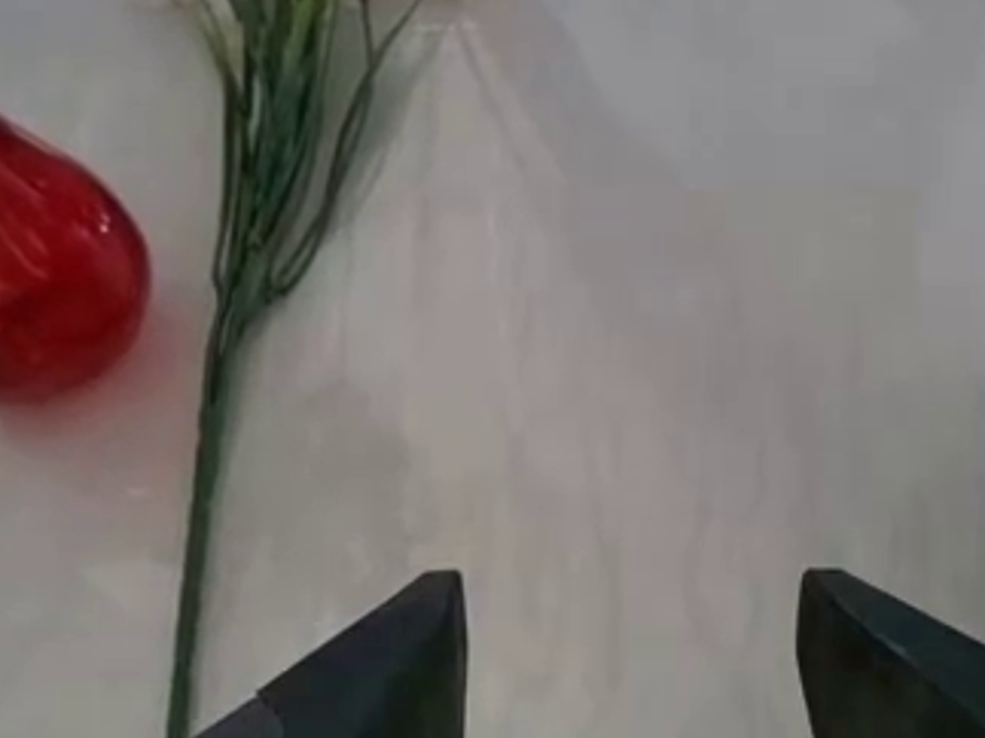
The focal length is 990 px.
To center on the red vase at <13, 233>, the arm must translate left.
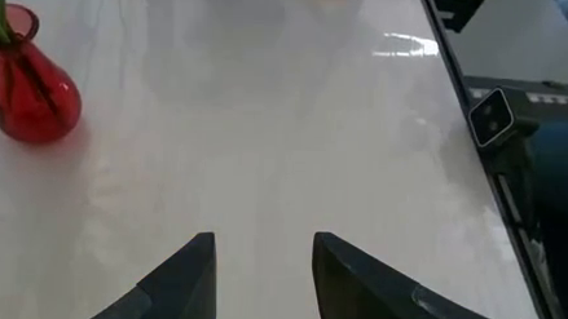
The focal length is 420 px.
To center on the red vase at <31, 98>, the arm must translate left.
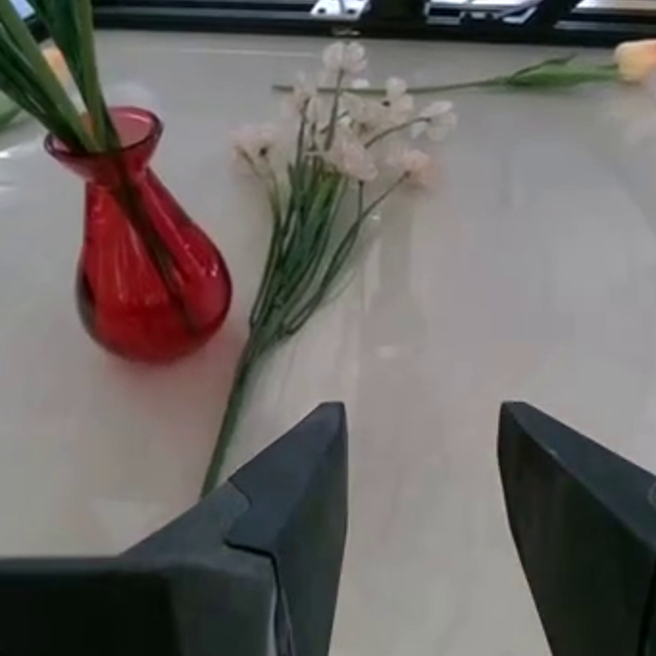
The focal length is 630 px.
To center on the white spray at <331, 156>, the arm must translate left.
